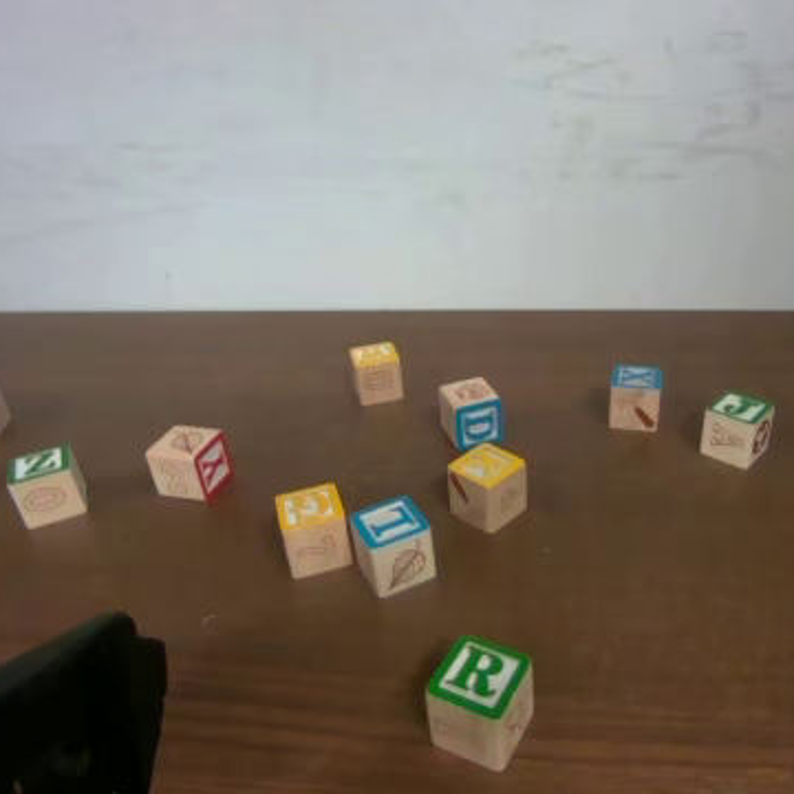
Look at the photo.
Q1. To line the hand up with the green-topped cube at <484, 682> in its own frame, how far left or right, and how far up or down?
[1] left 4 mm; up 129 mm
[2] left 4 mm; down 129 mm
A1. 2

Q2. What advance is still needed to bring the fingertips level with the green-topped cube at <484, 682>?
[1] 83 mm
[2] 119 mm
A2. 2

